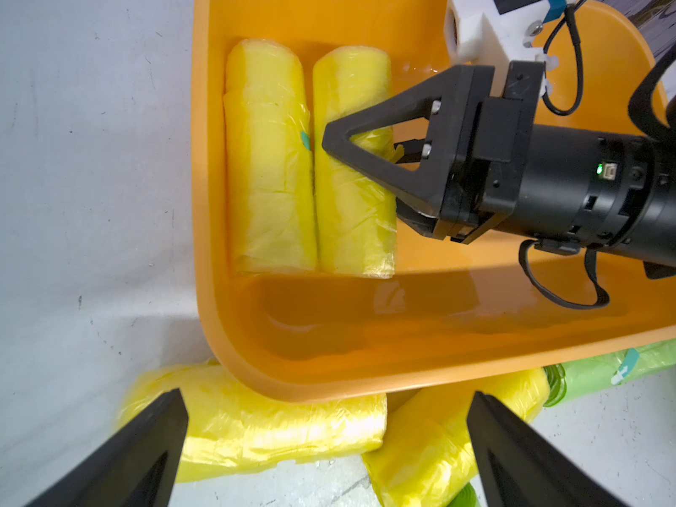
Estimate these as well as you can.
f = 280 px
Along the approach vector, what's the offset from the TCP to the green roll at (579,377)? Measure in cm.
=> 7.3 cm
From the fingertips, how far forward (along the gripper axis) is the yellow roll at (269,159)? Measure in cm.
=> 10.4 cm
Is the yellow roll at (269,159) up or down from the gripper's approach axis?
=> up
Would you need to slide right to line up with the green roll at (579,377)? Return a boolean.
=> true
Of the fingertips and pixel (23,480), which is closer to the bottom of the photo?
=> pixel (23,480)
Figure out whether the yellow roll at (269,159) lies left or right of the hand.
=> left
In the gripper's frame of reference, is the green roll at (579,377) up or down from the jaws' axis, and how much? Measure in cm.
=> down by 7.1 cm
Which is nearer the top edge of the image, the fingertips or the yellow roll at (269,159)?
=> the yellow roll at (269,159)
